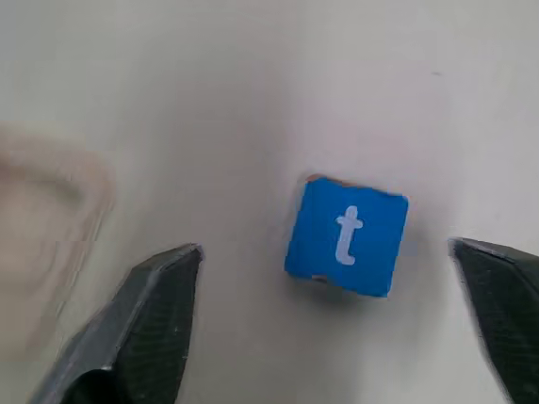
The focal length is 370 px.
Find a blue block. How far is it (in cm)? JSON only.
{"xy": [348, 231], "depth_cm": 10.4}
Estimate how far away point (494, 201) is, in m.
0.115
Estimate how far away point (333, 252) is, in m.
0.103
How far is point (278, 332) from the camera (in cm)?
10.6
